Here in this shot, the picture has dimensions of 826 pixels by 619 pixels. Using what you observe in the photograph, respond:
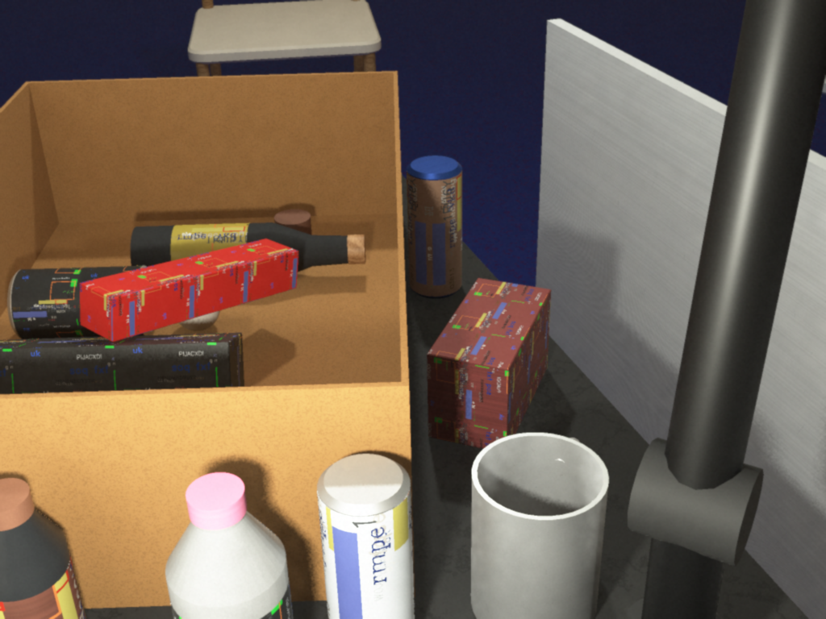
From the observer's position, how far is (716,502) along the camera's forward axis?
531mm

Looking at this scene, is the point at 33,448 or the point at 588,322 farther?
the point at 588,322

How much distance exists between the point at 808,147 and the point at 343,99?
0.717 meters

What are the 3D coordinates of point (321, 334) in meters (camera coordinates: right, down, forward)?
(-0.086, 0.024, 0.971)

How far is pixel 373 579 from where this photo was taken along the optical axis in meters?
0.590

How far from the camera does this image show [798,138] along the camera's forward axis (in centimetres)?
47.2

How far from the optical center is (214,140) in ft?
3.773

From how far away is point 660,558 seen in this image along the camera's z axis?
56.9 centimetres

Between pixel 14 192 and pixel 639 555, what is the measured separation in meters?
0.722

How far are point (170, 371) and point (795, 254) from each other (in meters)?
0.626

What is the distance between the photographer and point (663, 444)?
0.561 metres

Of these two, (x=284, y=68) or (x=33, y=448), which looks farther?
(x=284, y=68)

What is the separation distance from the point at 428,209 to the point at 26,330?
386 mm

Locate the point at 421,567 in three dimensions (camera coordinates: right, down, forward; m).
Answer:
(0.006, 0.177, 0.711)

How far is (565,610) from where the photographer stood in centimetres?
63.4

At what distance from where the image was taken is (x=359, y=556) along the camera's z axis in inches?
22.85

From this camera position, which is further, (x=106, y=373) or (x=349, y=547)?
(x=106, y=373)
